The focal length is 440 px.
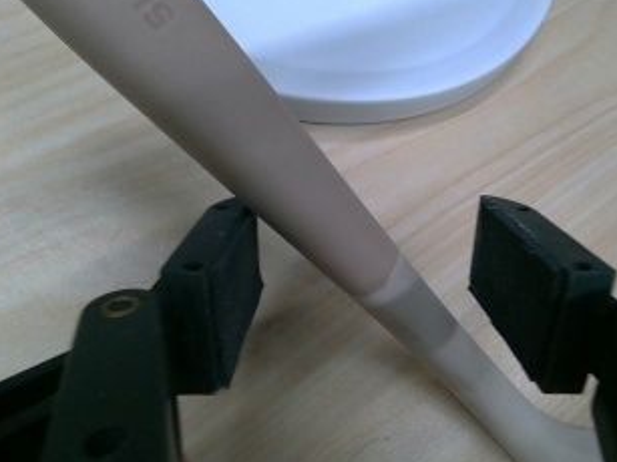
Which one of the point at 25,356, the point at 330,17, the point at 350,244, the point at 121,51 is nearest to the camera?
the point at 121,51

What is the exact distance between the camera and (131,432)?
0.165 feet

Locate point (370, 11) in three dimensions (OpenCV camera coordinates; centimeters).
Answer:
(2.1, -7.6, 14.8)

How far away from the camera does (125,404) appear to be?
5.4 centimetres

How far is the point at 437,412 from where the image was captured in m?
0.120

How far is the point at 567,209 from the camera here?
0.487 ft

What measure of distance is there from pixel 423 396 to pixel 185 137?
9.6 cm

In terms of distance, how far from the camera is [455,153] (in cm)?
14.8

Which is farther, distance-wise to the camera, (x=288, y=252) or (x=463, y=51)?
(x=463, y=51)

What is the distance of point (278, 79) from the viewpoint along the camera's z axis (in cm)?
13.2

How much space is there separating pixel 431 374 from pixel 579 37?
0.158 m

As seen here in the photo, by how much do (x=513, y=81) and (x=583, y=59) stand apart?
0.132ft

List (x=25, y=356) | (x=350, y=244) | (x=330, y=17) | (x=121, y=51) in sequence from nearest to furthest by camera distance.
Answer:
1. (x=121, y=51)
2. (x=350, y=244)
3. (x=25, y=356)
4. (x=330, y=17)

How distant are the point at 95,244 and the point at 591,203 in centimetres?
16.3

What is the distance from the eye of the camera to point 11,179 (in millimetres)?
122

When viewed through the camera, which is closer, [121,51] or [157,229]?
[121,51]

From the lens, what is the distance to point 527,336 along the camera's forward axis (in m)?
0.078

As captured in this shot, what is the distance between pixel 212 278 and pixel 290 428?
0.061 m

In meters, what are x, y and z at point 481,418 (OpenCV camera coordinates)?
(0.048, 0.052, 0.117)

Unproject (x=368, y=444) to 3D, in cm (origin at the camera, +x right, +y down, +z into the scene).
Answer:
(1.6, 5.7, 11.5)

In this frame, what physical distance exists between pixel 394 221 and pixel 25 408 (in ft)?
0.334

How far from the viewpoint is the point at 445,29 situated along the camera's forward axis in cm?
15.2

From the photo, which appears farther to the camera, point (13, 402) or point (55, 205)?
point (55, 205)
